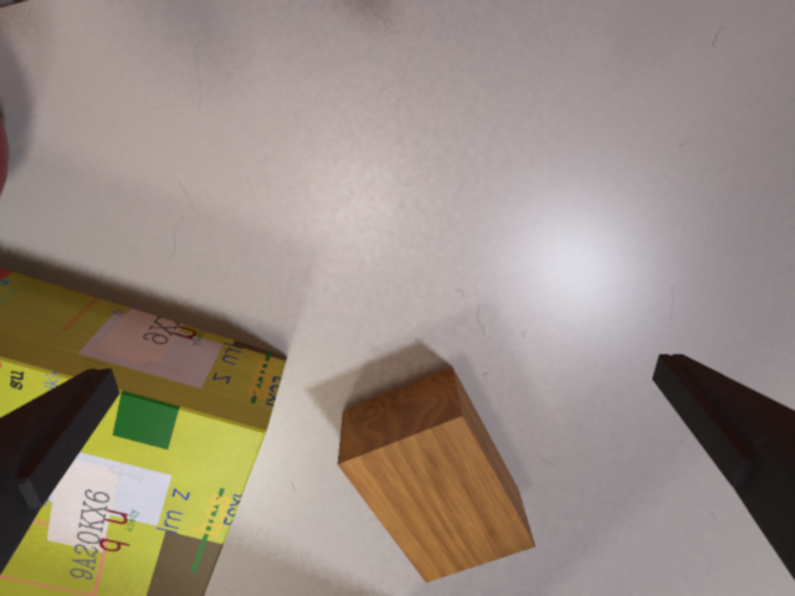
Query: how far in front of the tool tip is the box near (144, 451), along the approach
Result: Something like 6.0 centimetres.
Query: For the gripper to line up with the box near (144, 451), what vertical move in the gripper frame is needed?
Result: You need 7.6 centimetres down.
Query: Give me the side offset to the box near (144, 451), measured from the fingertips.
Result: It comes to 8.3 centimetres left.
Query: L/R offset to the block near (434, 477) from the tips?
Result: 1.8 centimetres right to line up with the block near (434, 477).
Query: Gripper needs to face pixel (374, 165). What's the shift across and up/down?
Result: You'd go 0.3 centimetres left and 0.9 centimetres up.
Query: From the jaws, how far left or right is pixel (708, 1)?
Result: Best guess: 10.0 centimetres right.
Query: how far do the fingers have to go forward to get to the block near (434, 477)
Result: Something like 7.4 centimetres.
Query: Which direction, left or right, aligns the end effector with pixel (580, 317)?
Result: It's right for pixel (580, 317).
